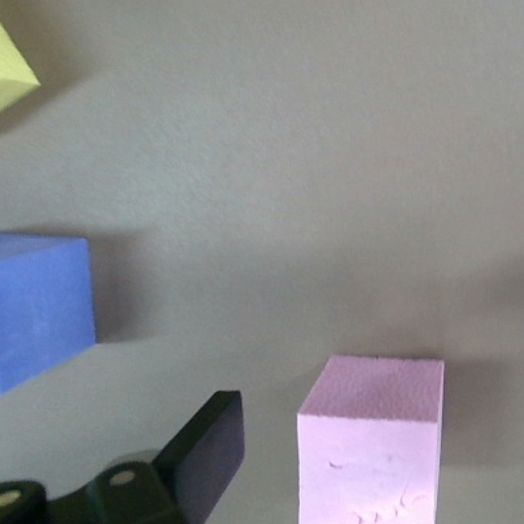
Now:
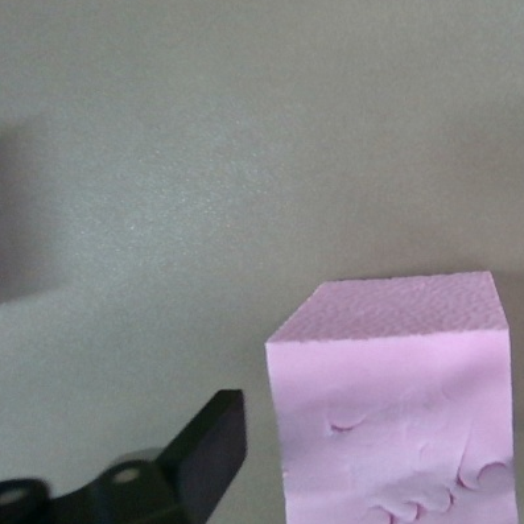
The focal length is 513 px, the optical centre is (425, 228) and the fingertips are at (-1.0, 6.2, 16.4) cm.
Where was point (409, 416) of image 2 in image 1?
[376, 463]
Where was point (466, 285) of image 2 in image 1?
[424, 375]
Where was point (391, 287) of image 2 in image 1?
[376, 368]
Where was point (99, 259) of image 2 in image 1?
[181, 321]
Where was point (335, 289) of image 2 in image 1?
[340, 365]
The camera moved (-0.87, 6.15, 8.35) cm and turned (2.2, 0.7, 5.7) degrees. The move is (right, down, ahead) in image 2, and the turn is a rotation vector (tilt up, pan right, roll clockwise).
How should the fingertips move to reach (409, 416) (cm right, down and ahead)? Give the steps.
Match in image 1: (376, 463)
Lens distortion: small
Corrected for the turn = (376, 463) rotated by (-2.2, -0.7, -5.7) degrees = (394, 492)
Parallax in y = 492 - 416 = 76 px
Pixels from centre = 492 - 228 = 264 px
Depth = (focal length * move down - pixels from centre * move ahead) / parallax = (513 * 6.15 - 264 * 8.35) / 76 = (3154.95 - 2204.4) / 76 = 950.55 / 76 = 12.5 cm
Right of the camera = (x - centre x) * depth / focal length = (409 - 425) * 12.5 / 513 = -0.4 cm
Down from the camera = (y - centre y) * depth / focal length = (416 - 228) * 12.5 / 513 = 4.6 cm
Offset = (right, down, depth) - fingertips = (-0.4, 4.6, 12.5) - (-1.0, 6.2, 16.4) = (0.6, -1.6, -3.9) cm
Would closing now pinch that exact spot? no
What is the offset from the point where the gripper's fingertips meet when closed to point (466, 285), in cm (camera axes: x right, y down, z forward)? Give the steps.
Match in image 1: (424, 375)
Lens distortion: small
Corrected for the turn = (424, 375) rotated by (-2.2, -0.7, -5.7) degrees = (433, 396)
Parallax in y = 396 - 285 = 111 px
Pixels from centre = 396 - 228 = 168 px
Depth = (focal length * move down - pixels from centre * move ahead) / parallax = (513 * 6.15 - 168 * 8.35) / 111 = (3154.95 - 1402.8) / 111 = 1752.15 / 111 = 15.8 cm
Right of the camera = (x - centre x) * depth / focal length = (466 - 425) * 15.8 / 513 = 1.3 cm
Down from the camera = (y - centre y) * depth / focal length = (285 - 228) * 15.8 / 513 = 1.8 cm
Offset = (right, down, depth) - fingertips = (1.3, 1.8, 15.8) - (-1.0, 6.2, 16.4) = (2.3, -4.4, -0.6) cm
Would closing now pinch that exact spot? no
